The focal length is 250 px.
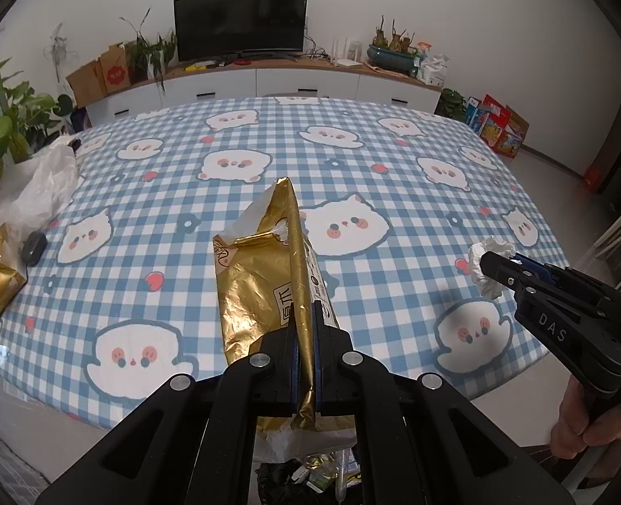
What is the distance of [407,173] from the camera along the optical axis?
361 millimetres

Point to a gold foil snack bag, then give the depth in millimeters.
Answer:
(260, 284), 129 millimeters

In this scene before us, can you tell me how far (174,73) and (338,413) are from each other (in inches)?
62.64

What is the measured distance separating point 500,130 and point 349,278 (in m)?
2.15

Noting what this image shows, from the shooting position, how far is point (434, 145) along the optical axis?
17.18 inches

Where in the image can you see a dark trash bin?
(304,490)

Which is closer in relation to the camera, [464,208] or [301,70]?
[464,208]

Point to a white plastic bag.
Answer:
[38, 186]

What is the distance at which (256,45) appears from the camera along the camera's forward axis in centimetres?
105.1

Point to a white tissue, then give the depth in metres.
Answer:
[477, 260], 0.173 metres

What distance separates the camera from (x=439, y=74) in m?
1.13

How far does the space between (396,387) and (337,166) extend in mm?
330

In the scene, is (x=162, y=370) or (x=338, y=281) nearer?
(x=162, y=370)

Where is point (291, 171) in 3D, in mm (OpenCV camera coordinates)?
(-25, -109, 332)

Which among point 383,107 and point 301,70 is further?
point 301,70

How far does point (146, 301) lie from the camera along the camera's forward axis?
0.21m

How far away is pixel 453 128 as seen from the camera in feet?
1.72

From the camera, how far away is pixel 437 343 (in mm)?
211

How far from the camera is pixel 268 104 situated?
0.46m

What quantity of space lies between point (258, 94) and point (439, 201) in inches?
50.10

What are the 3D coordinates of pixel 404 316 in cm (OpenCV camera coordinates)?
(9.0, 6.1, 22.6)
